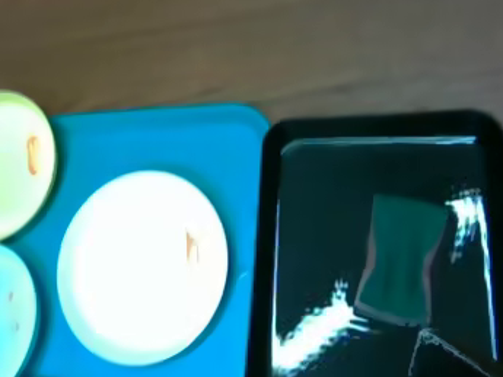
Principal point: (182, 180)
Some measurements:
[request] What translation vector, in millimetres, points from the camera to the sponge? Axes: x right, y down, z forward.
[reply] (189, 34, 393)
